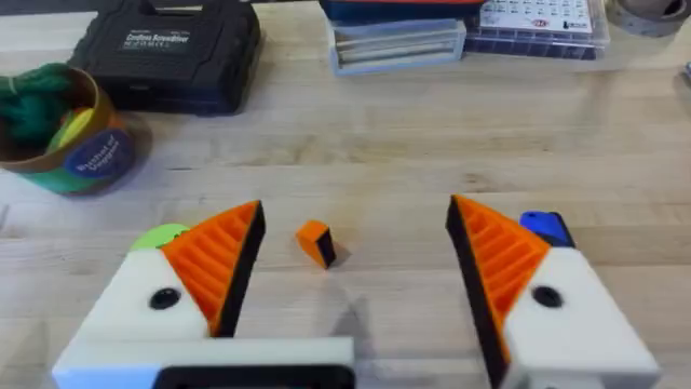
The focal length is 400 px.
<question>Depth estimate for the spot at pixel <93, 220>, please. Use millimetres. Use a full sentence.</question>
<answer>The range from the camera to the spot at pixel <93, 220> is 477 millimetres.</answer>
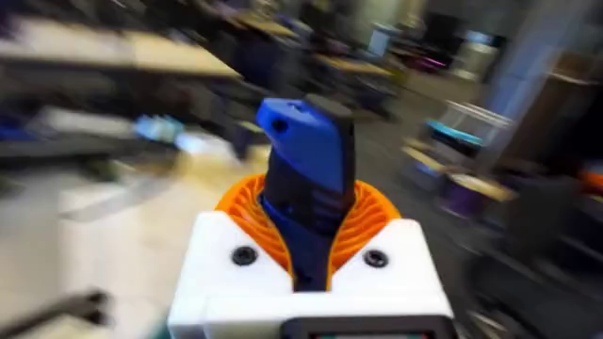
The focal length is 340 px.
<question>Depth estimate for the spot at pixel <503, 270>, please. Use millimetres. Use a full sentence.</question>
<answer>The range from the camera to the spot at pixel <503, 270> is 1309 millimetres.</answer>
